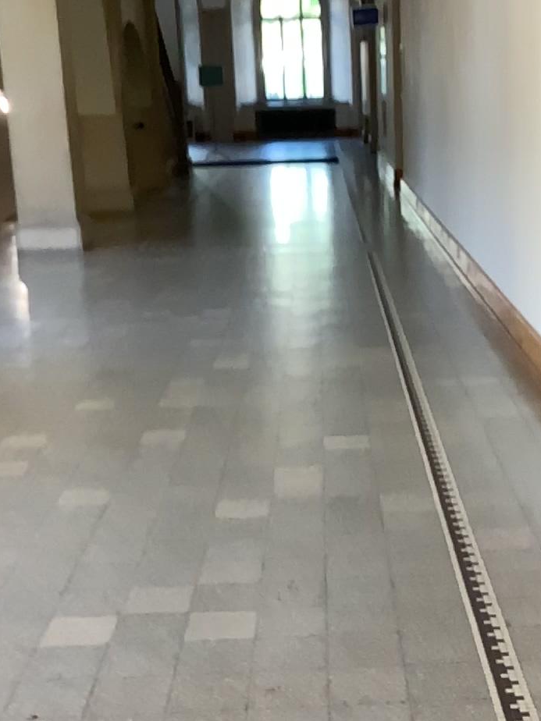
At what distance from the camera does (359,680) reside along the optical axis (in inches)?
125

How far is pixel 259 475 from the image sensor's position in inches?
189

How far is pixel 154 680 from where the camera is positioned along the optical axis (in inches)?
128

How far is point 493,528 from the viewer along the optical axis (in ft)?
13.6

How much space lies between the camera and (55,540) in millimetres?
4275

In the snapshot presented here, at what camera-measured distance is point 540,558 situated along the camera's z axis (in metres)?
3.89

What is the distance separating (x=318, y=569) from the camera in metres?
3.90
